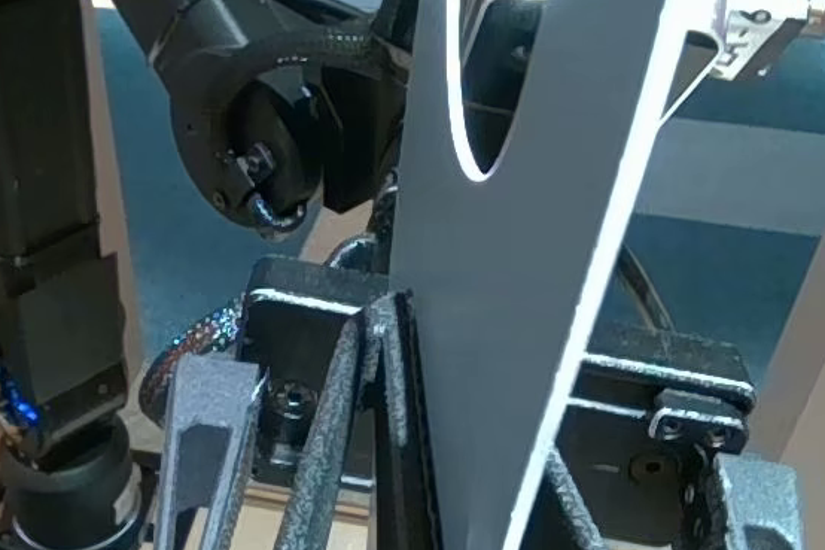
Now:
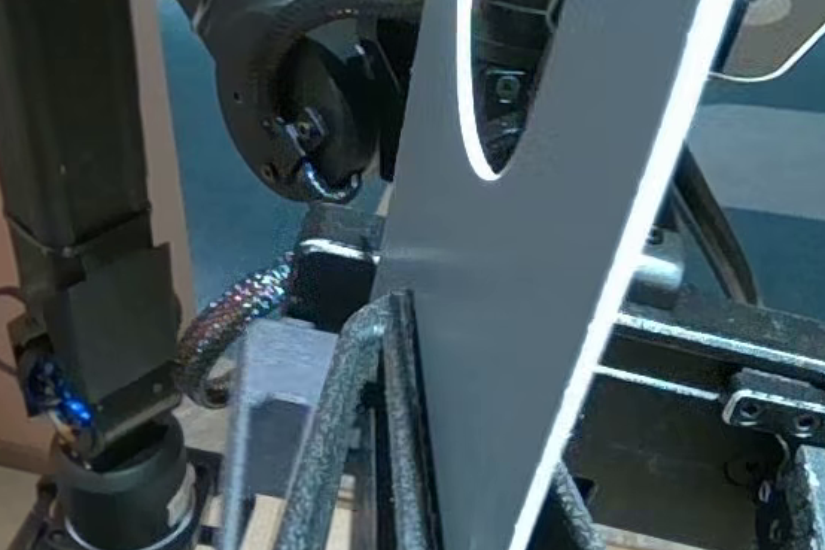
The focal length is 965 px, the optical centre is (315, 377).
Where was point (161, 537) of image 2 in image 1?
[108, 535]
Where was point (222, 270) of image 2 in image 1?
[163, 284]
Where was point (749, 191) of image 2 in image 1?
[681, 201]
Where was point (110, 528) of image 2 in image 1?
[58, 527]
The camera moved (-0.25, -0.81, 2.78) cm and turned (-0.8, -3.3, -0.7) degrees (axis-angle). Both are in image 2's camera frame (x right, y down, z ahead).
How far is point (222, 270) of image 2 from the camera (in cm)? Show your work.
Same point in image 1: (163, 284)
Lens distortion: small
With the camera's turn undone = (163, 284) rotated by (0.8, 3.3, 0.7) degrees = (221, 270)
Parallax in x = 221 - 222 = -1 px, too small to triangulate
Estimated depth ~ 178.3 cm
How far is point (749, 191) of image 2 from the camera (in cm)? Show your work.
Same point in image 1: (681, 201)
Lens distortion: small
With the camera's turn undone = (681, 201) rotated by (0.8, 3.3, 0.7) degrees = (749, 188)
Parallax in y = 188 - 191 = -3 px, too small to triangulate
Estimated depth ~ 195.7 cm
